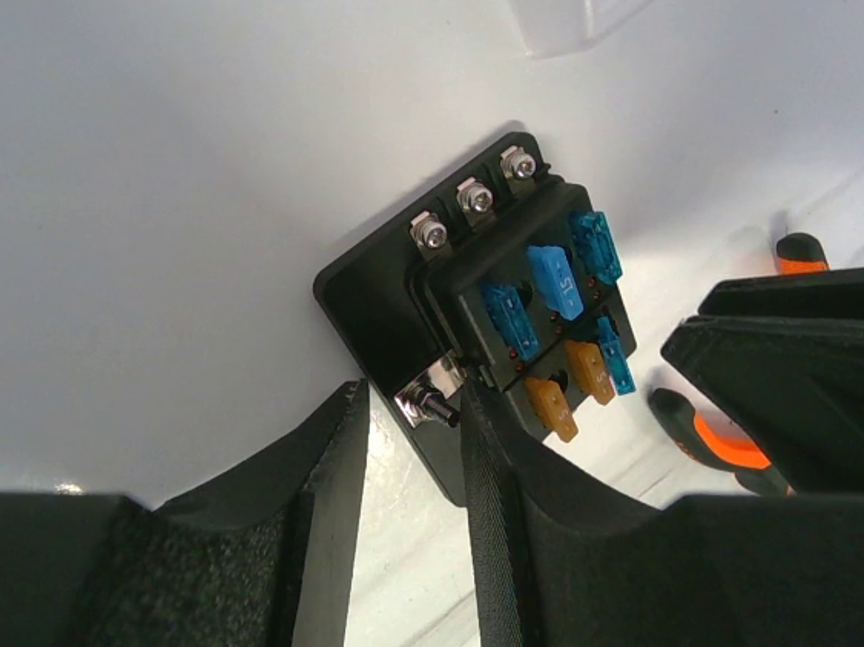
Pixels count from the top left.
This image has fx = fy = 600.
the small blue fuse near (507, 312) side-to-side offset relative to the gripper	28 mm to the right
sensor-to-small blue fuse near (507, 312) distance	139 mm
